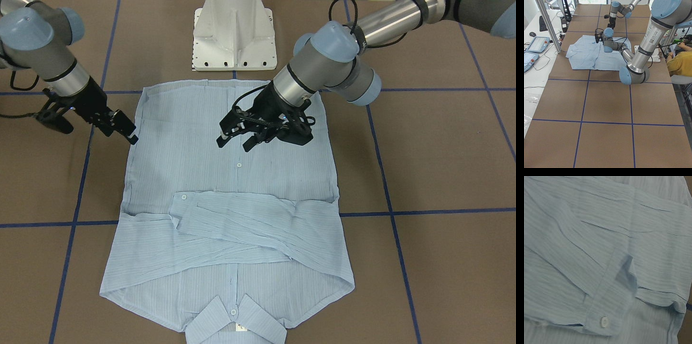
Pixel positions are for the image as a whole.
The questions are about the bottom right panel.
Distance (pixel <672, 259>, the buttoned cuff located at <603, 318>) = 15.7 cm.
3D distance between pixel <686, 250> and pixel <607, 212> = 16.8 cm.
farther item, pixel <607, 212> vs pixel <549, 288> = Pixel <607, 212>.
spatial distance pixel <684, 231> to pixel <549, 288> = 25.6 cm.
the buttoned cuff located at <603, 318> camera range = 32.7 cm.
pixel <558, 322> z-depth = 28.9 cm.
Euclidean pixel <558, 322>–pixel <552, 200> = 12.8 cm.
